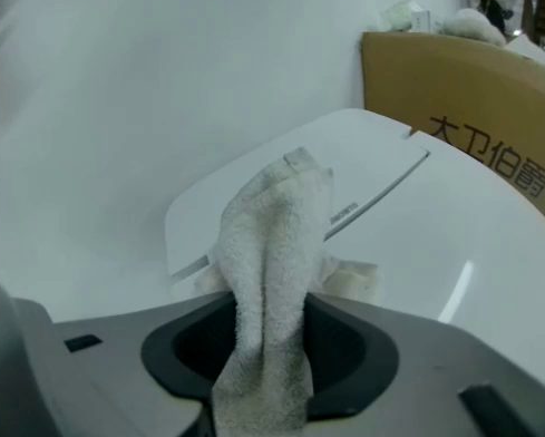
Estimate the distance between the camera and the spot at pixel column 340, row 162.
192 millimeters

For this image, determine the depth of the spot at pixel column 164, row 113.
237 millimeters

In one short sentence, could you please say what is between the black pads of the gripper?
A whitish cloth is between the black pads of the gripper.

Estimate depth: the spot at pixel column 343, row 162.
191 millimeters

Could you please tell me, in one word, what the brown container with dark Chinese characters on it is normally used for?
Packaging

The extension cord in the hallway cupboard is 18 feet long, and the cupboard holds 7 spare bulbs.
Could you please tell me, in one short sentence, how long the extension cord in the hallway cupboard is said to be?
The extension cord is said to be 18 feet long.

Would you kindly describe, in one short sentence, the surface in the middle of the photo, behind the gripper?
It is a smooth, glossy white surface with a curved edge and a narrow seam.

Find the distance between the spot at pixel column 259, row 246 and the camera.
101 millimeters

